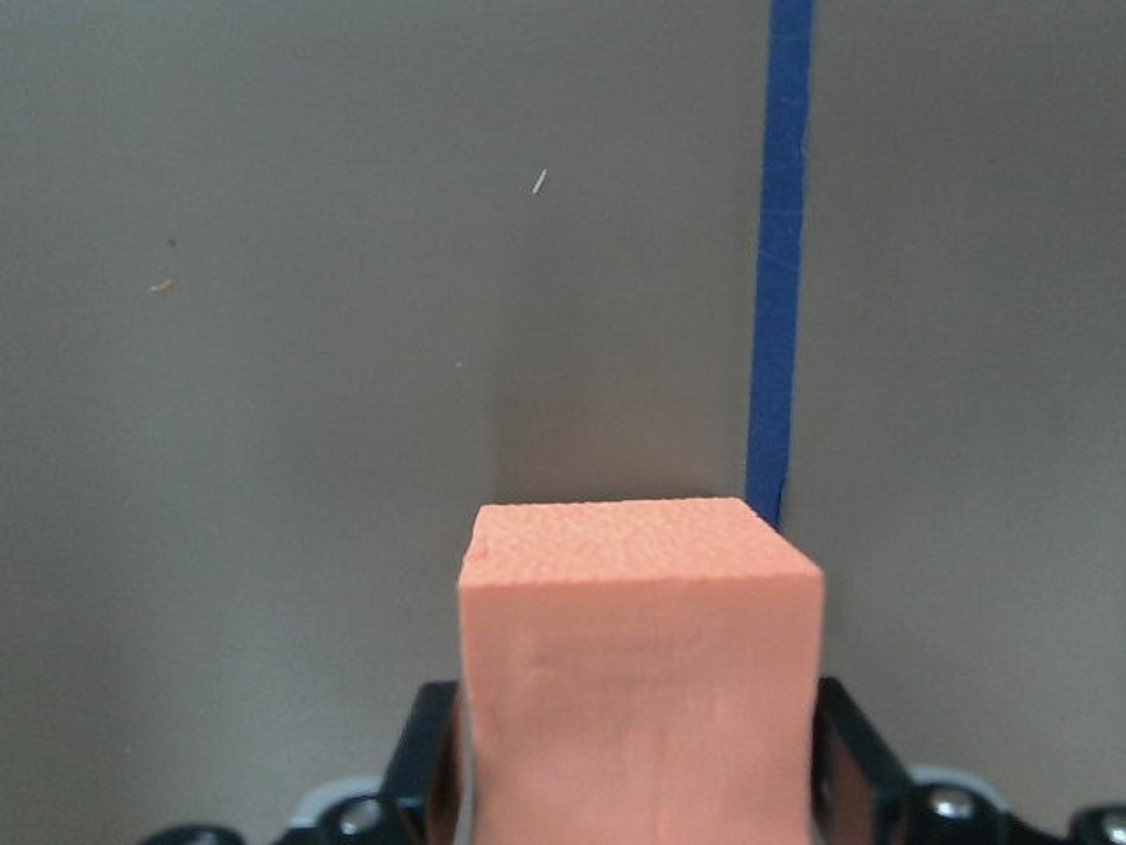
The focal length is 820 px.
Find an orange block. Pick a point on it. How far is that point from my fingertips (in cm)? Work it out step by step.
Where the fingertips would meet: at (627, 719), depth ≈ 16.0 cm
Orange block: at (643, 634), depth ≈ 13.5 cm
Forward = object depth − fingertip depth = 13.5 − 16.0 = -2.5 cm
Right of the fingertips ≈ 0.1 cm
Down from the fingertips ≈ -2.3 cm
Distance = √(forward² + right² + down²) = √((-2.5)² + 0.1² + (-2.3)²) = 3.4 cm
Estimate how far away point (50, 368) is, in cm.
18.8
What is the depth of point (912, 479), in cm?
19.4
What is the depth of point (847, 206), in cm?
18.8
